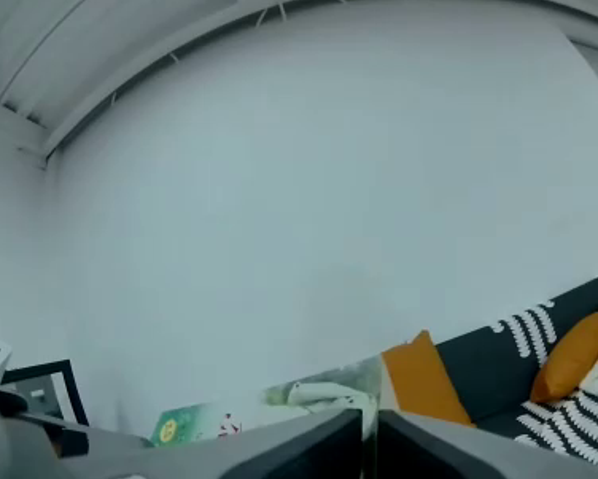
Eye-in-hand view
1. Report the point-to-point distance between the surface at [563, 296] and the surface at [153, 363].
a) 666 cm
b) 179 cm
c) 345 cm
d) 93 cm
b
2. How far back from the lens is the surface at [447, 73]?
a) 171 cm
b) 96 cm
b
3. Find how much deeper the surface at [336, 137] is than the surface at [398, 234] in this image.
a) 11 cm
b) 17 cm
b
